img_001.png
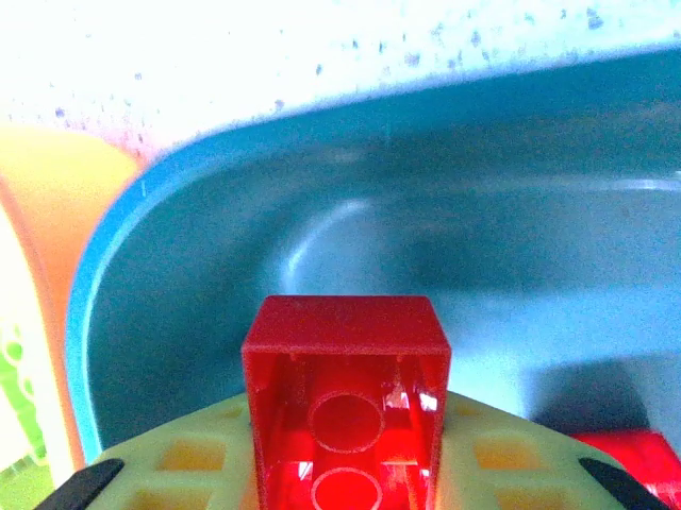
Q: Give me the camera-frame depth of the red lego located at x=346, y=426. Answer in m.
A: 0.072
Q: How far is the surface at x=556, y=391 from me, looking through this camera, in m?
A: 0.114
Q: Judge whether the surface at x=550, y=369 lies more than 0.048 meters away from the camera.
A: Yep.
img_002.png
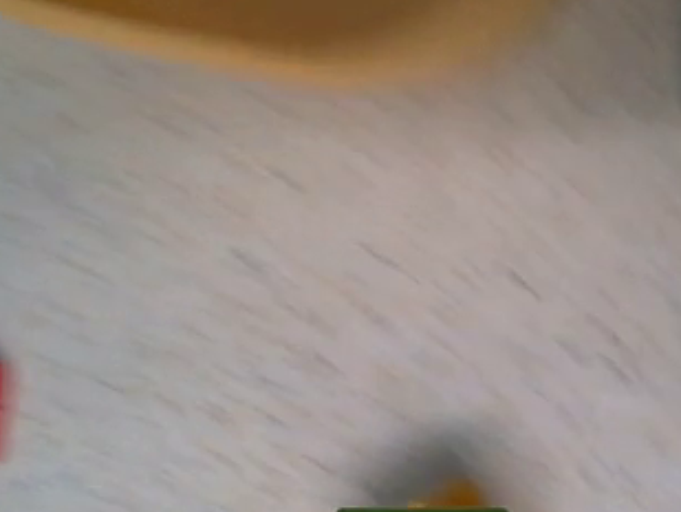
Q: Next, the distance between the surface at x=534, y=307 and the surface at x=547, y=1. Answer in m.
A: 0.078
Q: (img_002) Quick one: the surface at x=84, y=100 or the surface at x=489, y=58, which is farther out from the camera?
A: surface at x=84, y=100
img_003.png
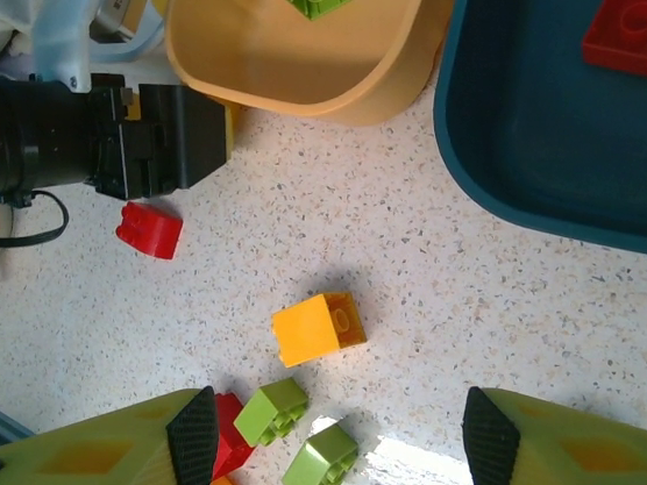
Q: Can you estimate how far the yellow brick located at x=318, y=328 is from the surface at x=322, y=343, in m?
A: 0.008
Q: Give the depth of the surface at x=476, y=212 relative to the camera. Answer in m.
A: 0.236
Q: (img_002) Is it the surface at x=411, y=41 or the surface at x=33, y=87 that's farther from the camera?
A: surface at x=33, y=87
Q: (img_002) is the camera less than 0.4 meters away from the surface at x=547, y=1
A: Yep.
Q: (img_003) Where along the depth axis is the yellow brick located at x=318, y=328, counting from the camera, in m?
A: 0.246
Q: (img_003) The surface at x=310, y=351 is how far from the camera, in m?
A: 0.248
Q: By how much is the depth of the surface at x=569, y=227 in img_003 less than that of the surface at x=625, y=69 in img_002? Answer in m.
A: 0.058
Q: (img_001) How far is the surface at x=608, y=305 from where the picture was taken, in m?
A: 0.107
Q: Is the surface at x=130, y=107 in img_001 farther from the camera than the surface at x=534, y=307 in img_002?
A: Nope.
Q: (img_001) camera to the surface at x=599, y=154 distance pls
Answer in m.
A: 0.091
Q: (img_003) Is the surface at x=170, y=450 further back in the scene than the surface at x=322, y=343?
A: Nope.
